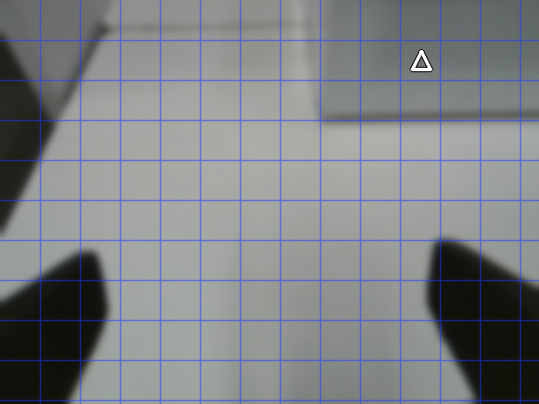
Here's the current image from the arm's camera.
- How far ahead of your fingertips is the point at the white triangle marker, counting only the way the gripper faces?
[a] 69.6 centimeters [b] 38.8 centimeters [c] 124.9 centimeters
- b
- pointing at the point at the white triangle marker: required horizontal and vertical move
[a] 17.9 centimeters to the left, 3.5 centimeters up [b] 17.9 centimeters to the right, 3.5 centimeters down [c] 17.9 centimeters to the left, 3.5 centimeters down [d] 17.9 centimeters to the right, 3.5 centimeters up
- d
